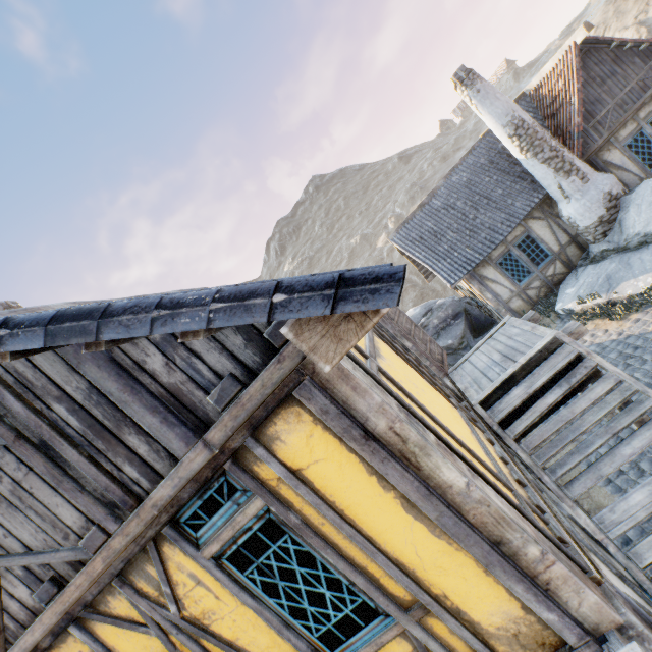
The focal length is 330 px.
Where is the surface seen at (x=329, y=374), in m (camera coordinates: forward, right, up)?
(2.23, 0.02, -0.33)

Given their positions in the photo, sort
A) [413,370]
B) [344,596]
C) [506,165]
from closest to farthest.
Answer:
[344,596] < [413,370] < [506,165]

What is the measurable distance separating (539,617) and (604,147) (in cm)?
1401

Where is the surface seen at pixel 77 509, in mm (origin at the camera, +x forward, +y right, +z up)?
(2324, -1769, -1311)

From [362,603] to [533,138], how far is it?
13154mm

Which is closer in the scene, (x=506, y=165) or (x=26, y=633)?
(x=26, y=633)

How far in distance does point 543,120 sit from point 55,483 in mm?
16786

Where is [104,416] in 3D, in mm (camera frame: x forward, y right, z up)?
(2162, -1470, -598)

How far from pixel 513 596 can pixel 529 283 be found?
490 inches

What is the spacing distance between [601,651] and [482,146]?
50.8ft

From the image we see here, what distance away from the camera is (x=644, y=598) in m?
3.31

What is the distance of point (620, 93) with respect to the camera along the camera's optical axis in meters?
10.4

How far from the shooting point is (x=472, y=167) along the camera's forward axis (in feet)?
44.1

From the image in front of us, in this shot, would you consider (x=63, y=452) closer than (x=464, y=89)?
Yes

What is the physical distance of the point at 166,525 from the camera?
2527mm

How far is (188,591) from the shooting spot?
2658 millimetres

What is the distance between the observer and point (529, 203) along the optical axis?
459 inches

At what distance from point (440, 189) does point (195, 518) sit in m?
14.9

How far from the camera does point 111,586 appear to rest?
9.00 ft

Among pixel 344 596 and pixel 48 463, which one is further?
pixel 344 596

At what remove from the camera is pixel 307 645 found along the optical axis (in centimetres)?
259

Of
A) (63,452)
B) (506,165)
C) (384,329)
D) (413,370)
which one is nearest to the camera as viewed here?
(63,452)

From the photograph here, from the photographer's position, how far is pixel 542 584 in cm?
232
